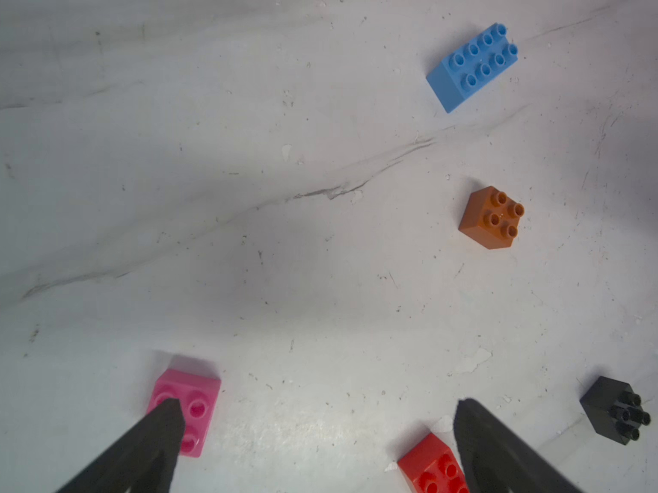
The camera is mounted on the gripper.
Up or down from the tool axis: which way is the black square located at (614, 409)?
Down.

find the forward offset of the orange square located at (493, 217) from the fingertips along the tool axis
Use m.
0.130 meters.

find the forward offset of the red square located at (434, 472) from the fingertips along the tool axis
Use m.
0.040 meters.

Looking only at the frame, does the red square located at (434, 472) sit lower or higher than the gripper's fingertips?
Lower.

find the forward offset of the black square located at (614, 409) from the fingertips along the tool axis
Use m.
0.083 meters.

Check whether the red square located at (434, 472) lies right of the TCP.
Yep.

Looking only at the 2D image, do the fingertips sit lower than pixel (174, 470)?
Nope.

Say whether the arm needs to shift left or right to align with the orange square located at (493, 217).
Right.

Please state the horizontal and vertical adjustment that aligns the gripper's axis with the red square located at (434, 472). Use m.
Right: 0.069 meters, then down: 0.106 meters.

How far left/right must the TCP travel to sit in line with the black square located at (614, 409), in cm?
Right: 22.1 centimeters.

